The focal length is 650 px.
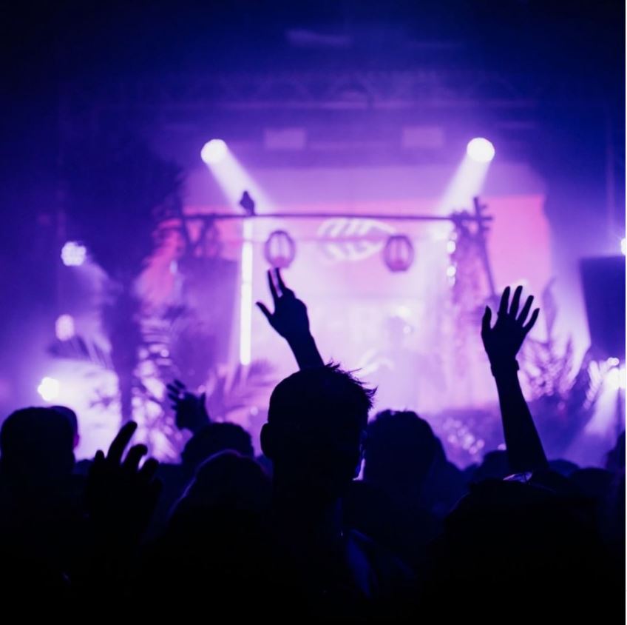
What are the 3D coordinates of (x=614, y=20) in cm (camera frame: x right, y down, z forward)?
(517, -501, 1119)

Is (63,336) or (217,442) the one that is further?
(63,336)

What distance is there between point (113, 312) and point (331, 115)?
6.78 meters

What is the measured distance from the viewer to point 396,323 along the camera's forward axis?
470 inches

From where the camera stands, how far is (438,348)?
1188 cm

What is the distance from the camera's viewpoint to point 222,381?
8.94 m

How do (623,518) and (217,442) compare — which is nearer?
(623,518)

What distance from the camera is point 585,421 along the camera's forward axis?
28.1ft

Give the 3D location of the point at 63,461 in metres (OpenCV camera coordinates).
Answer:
(-1.01, 0.60, 2.62)

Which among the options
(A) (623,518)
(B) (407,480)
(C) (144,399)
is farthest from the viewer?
(C) (144,399)

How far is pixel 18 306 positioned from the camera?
10680 millimetres

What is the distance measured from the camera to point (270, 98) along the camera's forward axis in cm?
1185

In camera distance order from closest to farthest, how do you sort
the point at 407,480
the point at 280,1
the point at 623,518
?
1. the point at 623,518
2. the point at 407,480
3. the point at 280,1

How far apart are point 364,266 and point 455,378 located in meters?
2.95

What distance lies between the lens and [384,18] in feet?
37.2

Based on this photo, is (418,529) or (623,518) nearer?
(623,518)

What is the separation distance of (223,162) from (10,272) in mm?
5081

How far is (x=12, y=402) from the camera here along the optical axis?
1095cm

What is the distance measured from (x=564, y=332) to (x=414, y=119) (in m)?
5.19

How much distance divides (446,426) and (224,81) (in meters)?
7.20

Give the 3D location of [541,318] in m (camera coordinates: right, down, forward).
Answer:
(4.17, 0.10, 11.91)

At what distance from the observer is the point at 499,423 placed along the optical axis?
9.88m

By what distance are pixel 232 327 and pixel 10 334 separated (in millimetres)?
4026
